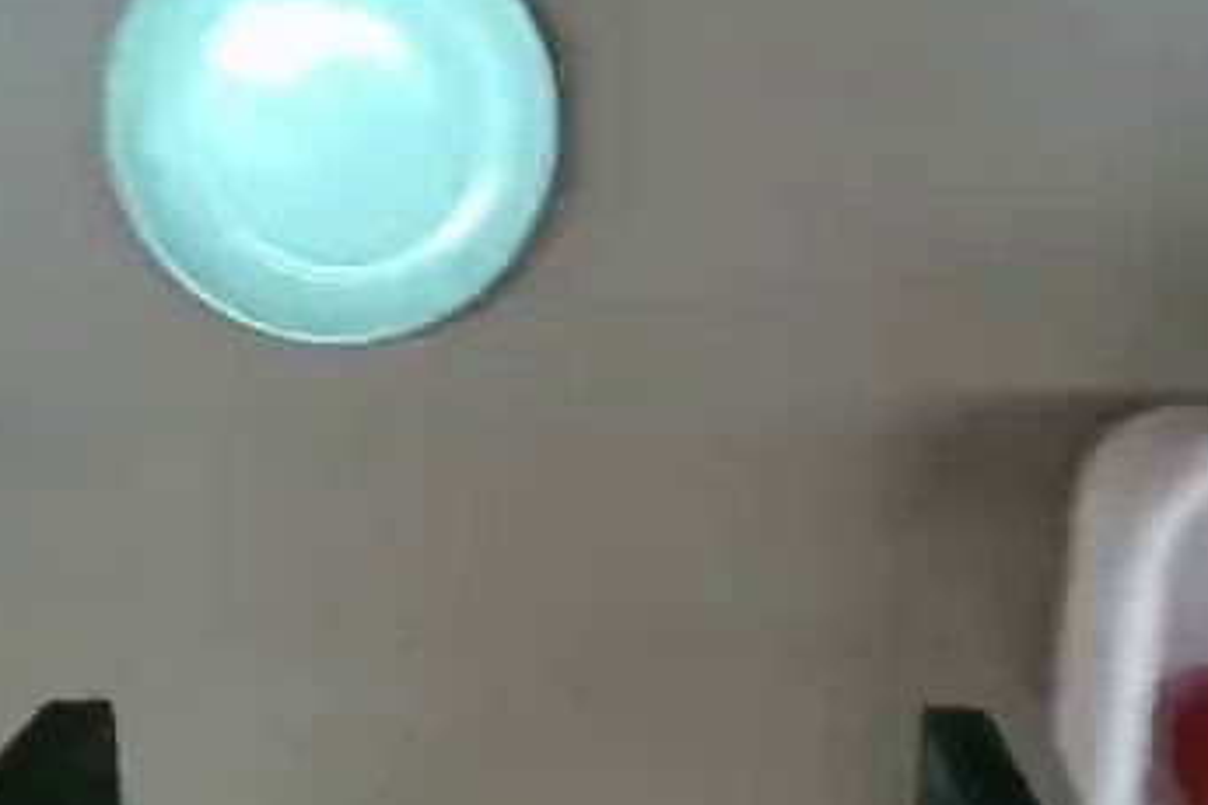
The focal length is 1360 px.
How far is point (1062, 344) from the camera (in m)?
0.625
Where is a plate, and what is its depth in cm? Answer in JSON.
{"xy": [330, 99], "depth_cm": 61.2}
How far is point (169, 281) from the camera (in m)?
0.635
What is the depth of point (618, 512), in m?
0.643
